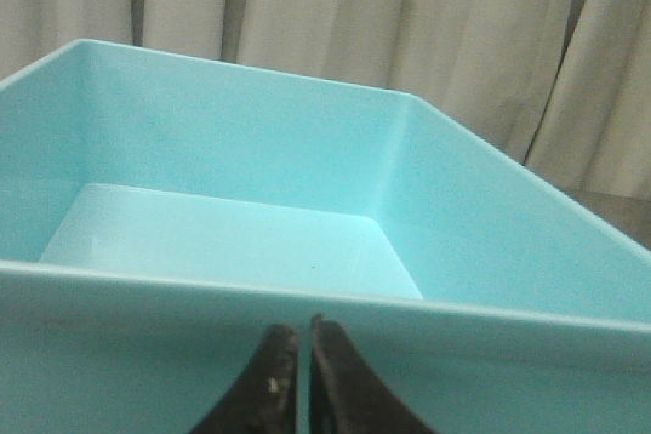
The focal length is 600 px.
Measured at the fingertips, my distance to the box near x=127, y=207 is 304mm.
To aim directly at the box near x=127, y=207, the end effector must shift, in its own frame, down.
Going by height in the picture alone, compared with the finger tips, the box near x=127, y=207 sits higher.
